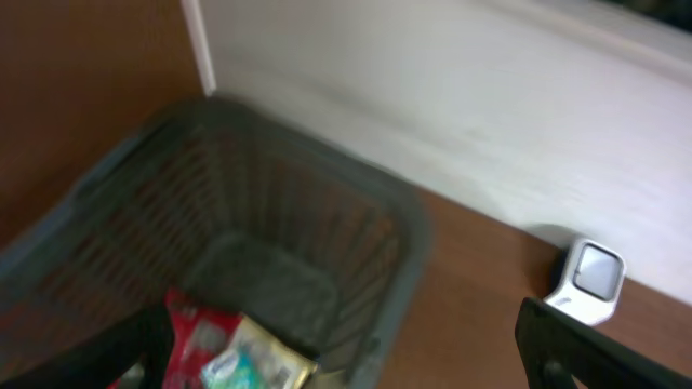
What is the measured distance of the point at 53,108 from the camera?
43.3 cm

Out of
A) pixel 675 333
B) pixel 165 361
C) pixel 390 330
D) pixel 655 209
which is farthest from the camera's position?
pixel 675 333

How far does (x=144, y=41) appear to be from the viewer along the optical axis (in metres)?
0.502

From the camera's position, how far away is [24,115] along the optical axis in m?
0.408

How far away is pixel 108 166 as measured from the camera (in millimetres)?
323

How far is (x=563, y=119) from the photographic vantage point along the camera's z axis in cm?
49.3

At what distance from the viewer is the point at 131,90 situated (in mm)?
525

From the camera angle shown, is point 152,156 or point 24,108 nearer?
point 152,156

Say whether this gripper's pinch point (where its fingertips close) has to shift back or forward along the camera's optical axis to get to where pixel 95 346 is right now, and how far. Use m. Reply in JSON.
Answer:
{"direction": "back", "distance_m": 0.027}

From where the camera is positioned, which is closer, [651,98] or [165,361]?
[165,361]

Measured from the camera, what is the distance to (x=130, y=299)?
16.97 inches

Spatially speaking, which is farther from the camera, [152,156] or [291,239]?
[291,239]

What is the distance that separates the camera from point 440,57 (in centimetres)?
49.2

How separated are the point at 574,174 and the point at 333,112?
0.422 metres

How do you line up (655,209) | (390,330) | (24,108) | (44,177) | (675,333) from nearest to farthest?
(390,330), (24,108), (44,177), (655,209), (675,333)

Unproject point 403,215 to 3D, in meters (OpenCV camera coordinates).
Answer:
(0.055, 0.020, 0.344)

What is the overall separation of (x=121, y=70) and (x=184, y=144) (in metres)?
0.214

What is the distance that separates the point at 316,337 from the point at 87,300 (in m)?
0.285

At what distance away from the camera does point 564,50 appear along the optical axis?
423mm

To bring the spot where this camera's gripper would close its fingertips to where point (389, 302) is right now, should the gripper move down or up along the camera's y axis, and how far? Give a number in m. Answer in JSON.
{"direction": "down", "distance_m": 0.057}

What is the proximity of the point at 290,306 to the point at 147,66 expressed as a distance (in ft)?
1.394

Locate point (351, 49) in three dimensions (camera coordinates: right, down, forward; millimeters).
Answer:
(7, -224, 537)

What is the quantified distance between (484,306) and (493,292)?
3.4cm

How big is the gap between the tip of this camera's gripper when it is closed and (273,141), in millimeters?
317

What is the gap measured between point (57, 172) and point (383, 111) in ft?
1.621

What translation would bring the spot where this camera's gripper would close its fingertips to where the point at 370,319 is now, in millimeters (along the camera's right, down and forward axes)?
(21, 75, 211)

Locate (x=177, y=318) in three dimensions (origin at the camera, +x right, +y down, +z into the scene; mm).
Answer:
(-225, 164, 463)
